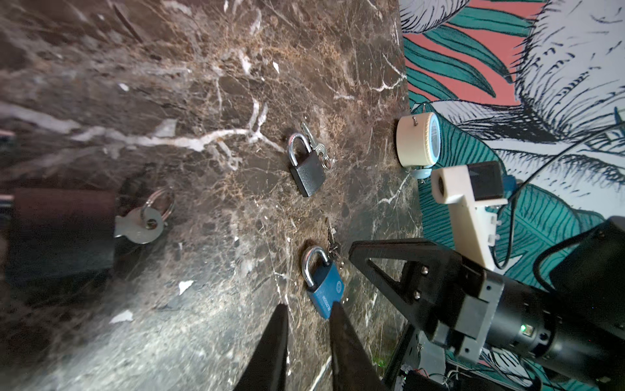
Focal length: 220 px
For the dark padlock seen at 61,230 to line up with the gripper, a person would need to move it in this view to the right.
The sideways direction that takes the gripper away from the key seen at 142,225 is right.
Gripper direction (vertical, image) to get away from the key seen at 142,225: down.
